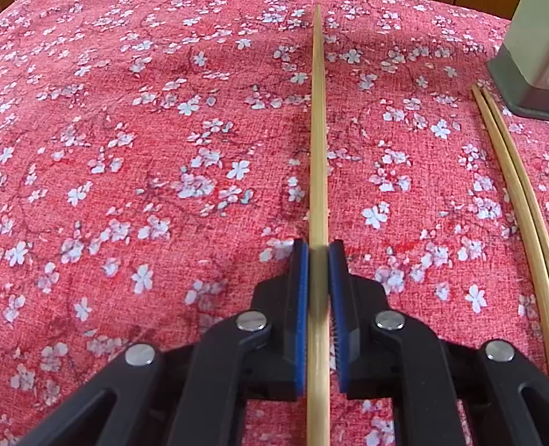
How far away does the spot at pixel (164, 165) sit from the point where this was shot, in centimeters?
Looks like 15.2 centimeters.
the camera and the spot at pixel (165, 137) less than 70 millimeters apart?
No
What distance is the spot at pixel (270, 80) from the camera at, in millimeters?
Close to 182 millimeters.
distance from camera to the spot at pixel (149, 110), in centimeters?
It's 17.0 centimeters away.
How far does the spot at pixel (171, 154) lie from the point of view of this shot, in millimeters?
It's 155 millimeters away.
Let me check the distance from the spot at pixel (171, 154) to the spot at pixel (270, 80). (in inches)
I get 2.7 inches.
